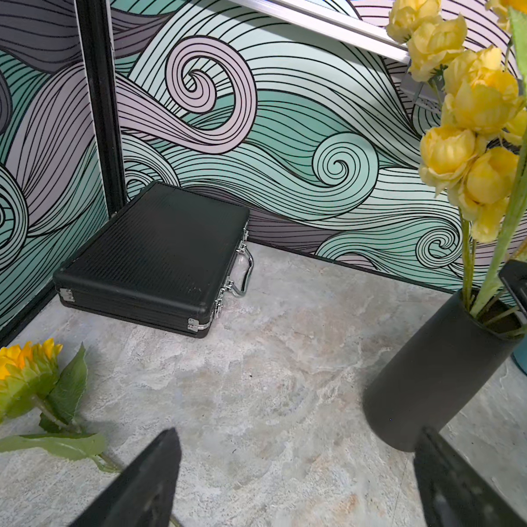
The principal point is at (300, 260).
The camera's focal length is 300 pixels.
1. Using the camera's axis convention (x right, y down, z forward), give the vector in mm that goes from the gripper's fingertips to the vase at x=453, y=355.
(164, 35, 214)
